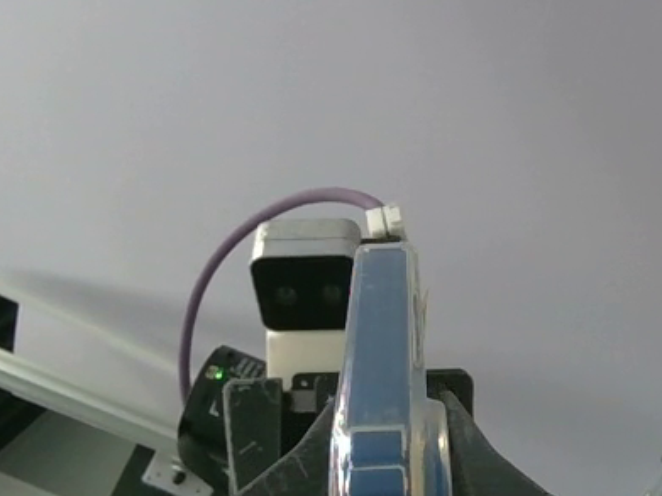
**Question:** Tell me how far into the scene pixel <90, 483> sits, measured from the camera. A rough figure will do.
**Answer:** 341 cm.

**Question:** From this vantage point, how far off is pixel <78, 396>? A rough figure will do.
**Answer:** 90 cm.

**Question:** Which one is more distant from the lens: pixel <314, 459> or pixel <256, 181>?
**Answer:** Pixel <256, 181>.

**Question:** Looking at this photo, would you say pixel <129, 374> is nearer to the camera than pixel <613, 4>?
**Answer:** No.

